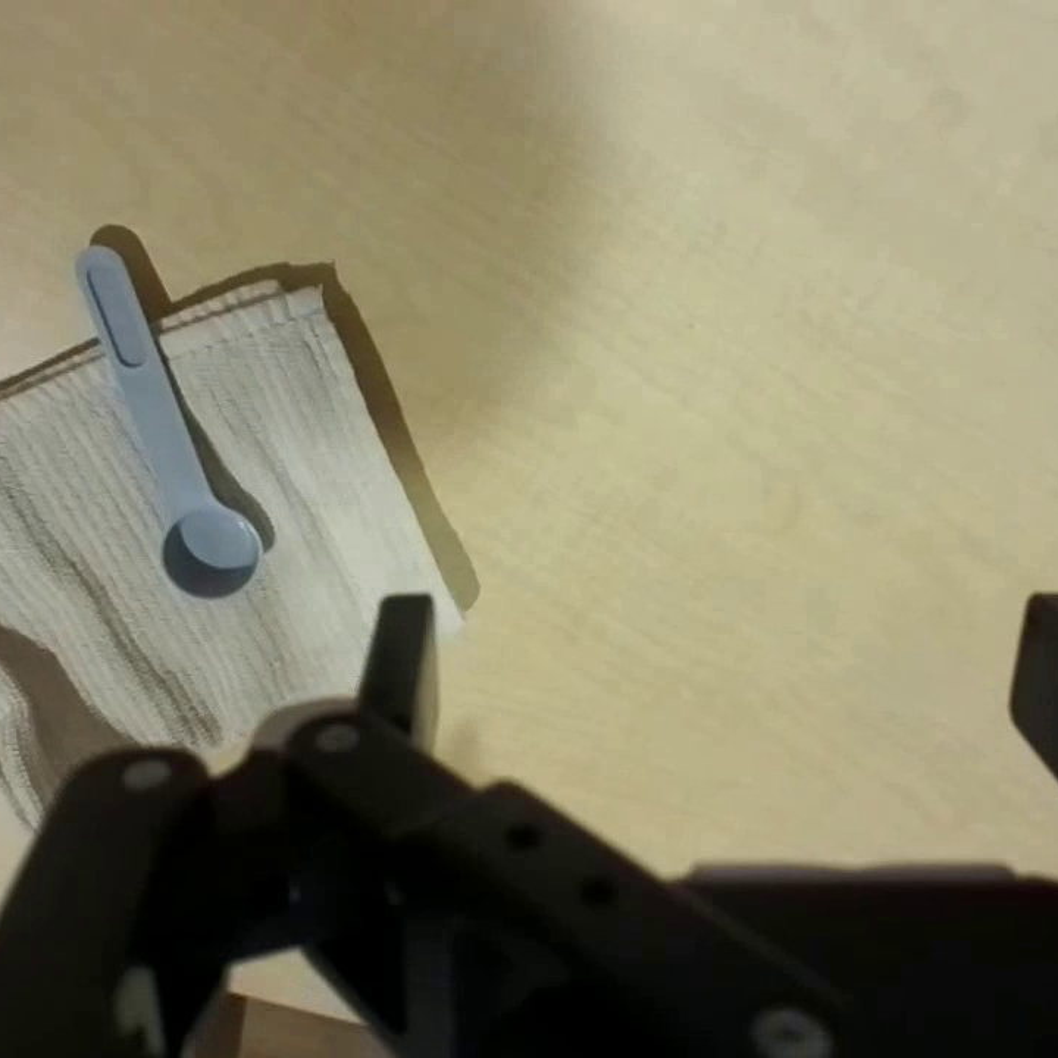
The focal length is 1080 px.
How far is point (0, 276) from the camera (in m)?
0.416
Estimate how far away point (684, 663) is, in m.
0.552
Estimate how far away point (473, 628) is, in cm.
51.9
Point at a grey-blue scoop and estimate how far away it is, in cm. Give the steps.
Pixel: (213, 545)
Endpoints: (79, 285), (231, 592)
Size in pixels = √((231 - 79)² + (592 - 285)²) = 343 px
Physical size ≈ 13.6 cm
Distance from the camera = focal length · physical size / size in pixels = 1080 · 13.6 / 343 = 42.8 cm
